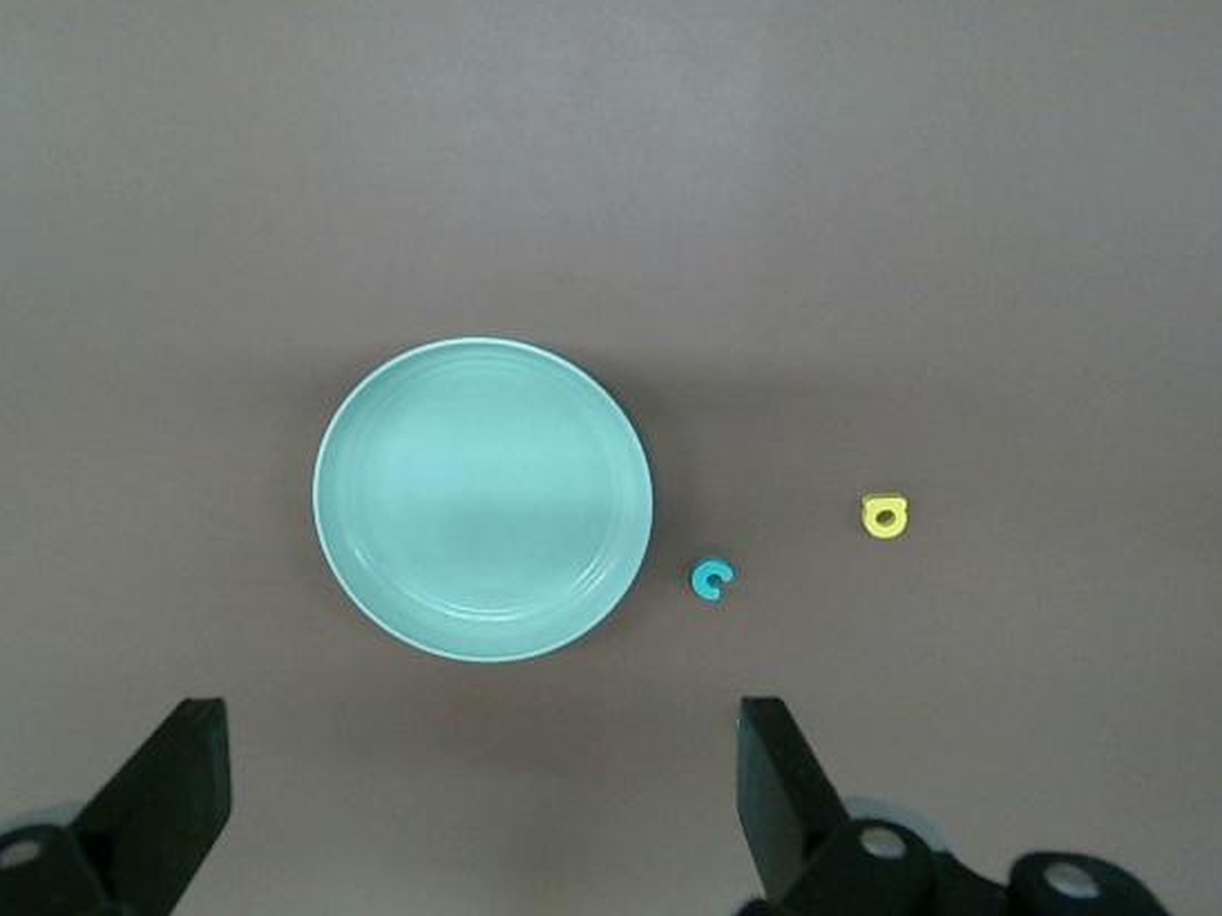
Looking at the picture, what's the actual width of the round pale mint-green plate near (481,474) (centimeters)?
It measures about 19.7cm.
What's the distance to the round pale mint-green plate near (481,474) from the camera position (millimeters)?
The camera is 522mm from the round pale mint-green plate near (481,474).
